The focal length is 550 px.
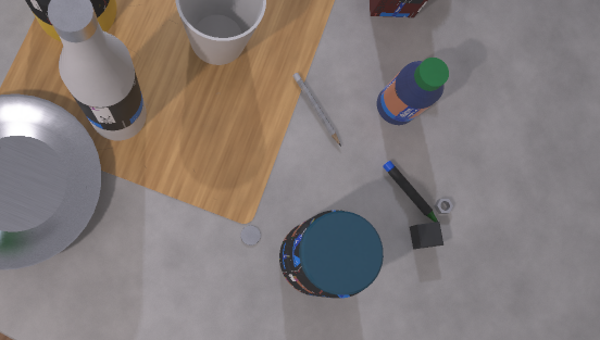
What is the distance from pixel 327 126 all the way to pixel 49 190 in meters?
0.306

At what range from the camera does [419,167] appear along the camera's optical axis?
638 millimetres

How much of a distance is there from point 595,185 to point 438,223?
0.213 metres

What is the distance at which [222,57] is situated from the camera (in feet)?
1.920

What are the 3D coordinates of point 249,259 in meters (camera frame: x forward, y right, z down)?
(0.582, -0.054, 0.095)

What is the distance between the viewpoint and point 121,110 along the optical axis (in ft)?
1.620

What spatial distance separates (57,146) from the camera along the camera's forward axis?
561mm

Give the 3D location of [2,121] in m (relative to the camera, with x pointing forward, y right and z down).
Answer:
(0.551, -0.309, -0.051)

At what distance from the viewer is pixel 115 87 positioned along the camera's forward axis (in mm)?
447

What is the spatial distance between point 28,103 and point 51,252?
0.514ft

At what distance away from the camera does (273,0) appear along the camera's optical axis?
0.646m

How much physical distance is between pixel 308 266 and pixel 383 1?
326 millimetres

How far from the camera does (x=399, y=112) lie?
60.6cm

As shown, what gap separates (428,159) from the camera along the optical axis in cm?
64.2
